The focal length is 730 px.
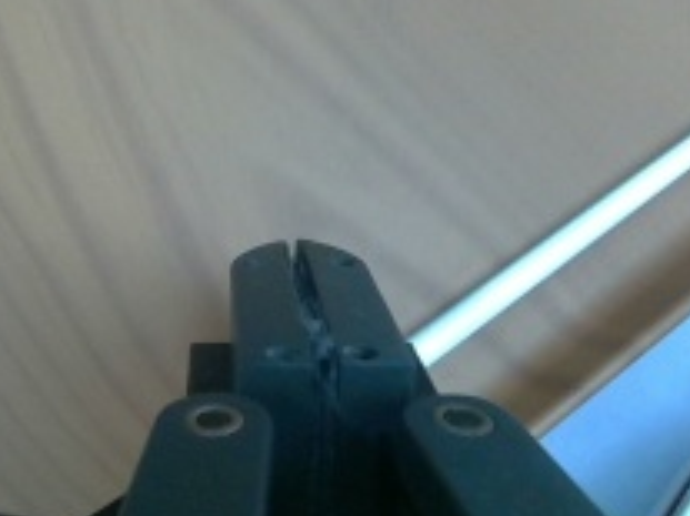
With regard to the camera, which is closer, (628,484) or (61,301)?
(61,301)

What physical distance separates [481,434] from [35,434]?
0.09 meters

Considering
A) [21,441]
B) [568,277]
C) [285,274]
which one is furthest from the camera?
[568,277]

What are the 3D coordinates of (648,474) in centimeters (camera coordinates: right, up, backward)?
(5.6, -4.0, -14.5)

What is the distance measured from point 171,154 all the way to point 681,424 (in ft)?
0.35

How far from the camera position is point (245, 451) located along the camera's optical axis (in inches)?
2.55

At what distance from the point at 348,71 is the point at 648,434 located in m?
0.09

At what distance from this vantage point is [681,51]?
0.499 ft

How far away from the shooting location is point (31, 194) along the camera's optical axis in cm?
12.5

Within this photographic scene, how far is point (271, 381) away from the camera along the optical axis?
0.244 feet

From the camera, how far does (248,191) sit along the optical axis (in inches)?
5.21

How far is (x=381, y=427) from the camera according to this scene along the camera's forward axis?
77mm

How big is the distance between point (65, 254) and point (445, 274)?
69 millimetres

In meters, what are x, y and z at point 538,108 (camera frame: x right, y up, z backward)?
(0.036, 0.029, -0.145)

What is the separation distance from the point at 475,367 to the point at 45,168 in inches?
3.39

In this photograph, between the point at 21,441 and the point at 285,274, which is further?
the point at 21,441

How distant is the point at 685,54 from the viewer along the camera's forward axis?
15.2 cm

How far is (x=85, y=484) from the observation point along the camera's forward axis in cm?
12.1

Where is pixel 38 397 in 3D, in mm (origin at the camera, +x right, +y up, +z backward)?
(-54, -25, -121)

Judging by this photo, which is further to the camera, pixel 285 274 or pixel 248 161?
pixel 248 161

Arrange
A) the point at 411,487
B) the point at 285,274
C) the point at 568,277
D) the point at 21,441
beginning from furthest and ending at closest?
1. the point at 568,277
2. the point at 21,441
3. the point at 285,274
4. the point at 411,487

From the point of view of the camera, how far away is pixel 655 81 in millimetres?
150
